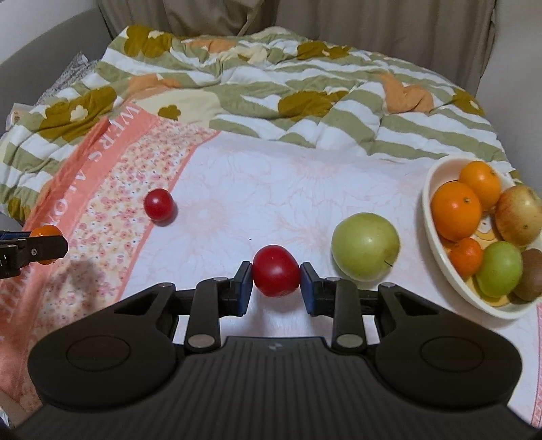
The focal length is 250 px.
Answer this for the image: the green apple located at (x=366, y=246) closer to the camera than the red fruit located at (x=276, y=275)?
No.
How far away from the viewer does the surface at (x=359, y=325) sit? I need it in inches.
2.5 inches.
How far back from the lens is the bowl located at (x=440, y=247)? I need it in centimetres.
17.5 centimetres.
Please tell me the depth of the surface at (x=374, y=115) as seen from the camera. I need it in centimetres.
60.4 centimetres.
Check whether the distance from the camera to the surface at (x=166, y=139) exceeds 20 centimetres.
Yes.
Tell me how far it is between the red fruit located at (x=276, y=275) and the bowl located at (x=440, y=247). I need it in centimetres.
14.4 centimetres.
